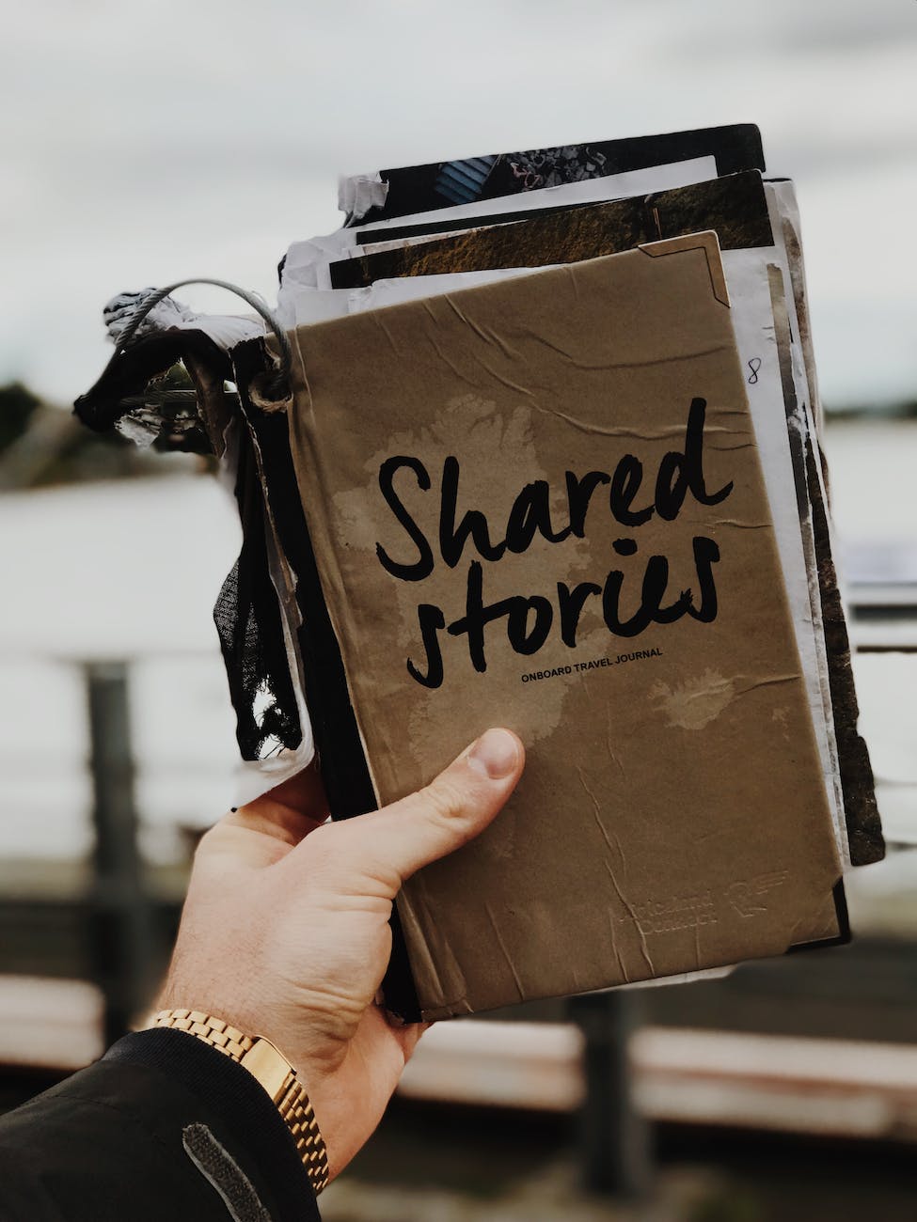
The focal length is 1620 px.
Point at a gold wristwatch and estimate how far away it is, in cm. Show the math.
Location: (267, 1075)
Edges: (194, 1010), (325, 1183)
Span in the image = sqrt((325 - 194)^2 + (1183 - 1010)^2) = 217 px
Real span: about 6.3 cm
Distance = focal length * real span / span in the image = 1620 * 6.3 / 217 = 47.0 cm
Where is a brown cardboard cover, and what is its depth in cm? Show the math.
Location: (595, 712)
Edges: (492, 285), (656, 976)
Span in the image = sqrt((656 - 492)^2 + (976 - 285)^2) = 710 px
Real span: about 20.3 cm
Distance = focal length * real span / span in the image = 1620 * 20.3 / 710 = 46.3 cm
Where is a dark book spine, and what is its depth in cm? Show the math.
Location: (322, 655)
Edges: (248, 347), (404, 1017)
Span in the image = sqrt((404 - 248)^2 + (1017 - 347)^2) = 688 px
Real span: about 20.1 cm
Distance = focal length * real span / span in the image = 1620 * 20.1 / 688 = 47.3 cm
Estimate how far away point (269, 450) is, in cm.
46.2
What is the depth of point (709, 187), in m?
0.452
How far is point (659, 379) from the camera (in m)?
0.452
